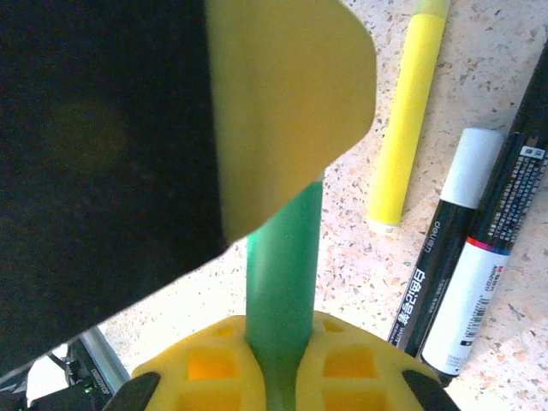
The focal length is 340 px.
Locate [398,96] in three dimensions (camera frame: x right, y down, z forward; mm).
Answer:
(56, -51, 152)

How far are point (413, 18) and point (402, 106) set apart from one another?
0.039 meters

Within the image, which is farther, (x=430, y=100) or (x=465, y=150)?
(x=430, y=100)

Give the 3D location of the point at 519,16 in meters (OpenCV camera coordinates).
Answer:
(0.097, -0.076, 0.132)

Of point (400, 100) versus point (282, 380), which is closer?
point (282, 380)

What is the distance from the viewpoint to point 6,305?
3.0cm

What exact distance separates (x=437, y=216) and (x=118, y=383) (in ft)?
1.353

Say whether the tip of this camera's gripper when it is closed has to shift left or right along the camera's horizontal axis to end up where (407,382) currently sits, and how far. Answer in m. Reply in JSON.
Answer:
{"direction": "right", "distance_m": 0.022}

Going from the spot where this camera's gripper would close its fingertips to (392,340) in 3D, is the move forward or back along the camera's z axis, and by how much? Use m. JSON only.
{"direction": "forward", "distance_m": 0.063}

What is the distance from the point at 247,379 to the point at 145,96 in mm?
51

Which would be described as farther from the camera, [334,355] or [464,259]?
[464,259]

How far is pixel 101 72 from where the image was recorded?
28mm

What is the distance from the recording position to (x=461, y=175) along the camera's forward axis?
13.5cm

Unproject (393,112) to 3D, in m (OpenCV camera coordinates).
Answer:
(0.055, -0.045, 0.154)

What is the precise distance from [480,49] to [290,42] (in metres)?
0.144

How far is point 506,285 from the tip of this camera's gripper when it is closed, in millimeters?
104

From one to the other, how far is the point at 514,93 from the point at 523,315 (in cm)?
8.9

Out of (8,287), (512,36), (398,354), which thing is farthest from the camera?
(512,36)

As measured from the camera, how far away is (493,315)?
0.140 m

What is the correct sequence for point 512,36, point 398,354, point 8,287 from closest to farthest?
point 8,287, point 398,354, point 512,36

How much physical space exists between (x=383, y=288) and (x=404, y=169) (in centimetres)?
6.2

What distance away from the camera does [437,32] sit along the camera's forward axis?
0.144 m

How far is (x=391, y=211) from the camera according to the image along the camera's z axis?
0.158 metres

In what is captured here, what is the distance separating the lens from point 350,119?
5.2 cm

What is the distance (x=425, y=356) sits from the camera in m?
0.144

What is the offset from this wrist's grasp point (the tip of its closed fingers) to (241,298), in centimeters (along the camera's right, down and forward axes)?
(-2.6, 3.1, 15.1)

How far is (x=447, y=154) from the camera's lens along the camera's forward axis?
0.151 m
